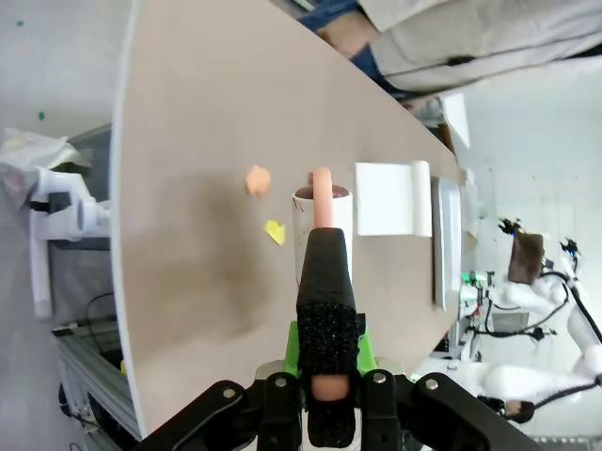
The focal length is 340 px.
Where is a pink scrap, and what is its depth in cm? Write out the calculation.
Position in the image: (257, 181)
Opposite edges: (254, 196), (260, 167)
Apparent size = √((260 - 254)² + (196 - 167)²) = 30 px
Actual size ≈ 2.8 cm
Distance from the camera = focal length · actual size / apparent size = 340 · 2.8 / 30 = 31.7 cm
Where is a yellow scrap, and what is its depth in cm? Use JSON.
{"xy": [275, 231], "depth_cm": 33.2}
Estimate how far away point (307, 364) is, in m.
0.10
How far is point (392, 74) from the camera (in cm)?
67.8
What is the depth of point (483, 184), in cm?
349.5
